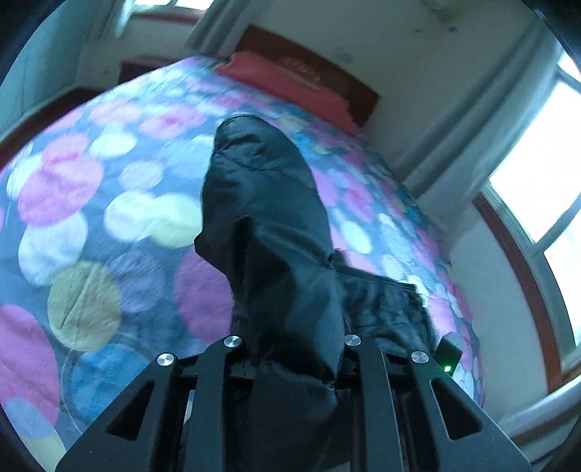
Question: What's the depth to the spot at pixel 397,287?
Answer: 40.6 centimetres

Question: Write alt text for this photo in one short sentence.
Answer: A gripper holds a dark, shiny garment above a bed with a colourful dotted cover.

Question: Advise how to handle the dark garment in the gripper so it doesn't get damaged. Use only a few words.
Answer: Grip gently and avoid snagging the fabric.

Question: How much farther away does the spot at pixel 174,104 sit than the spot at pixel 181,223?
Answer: 20.0 centimetres

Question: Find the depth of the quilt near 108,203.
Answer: 23.8 centimetres

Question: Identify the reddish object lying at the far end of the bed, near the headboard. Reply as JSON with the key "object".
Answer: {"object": "pillow"}

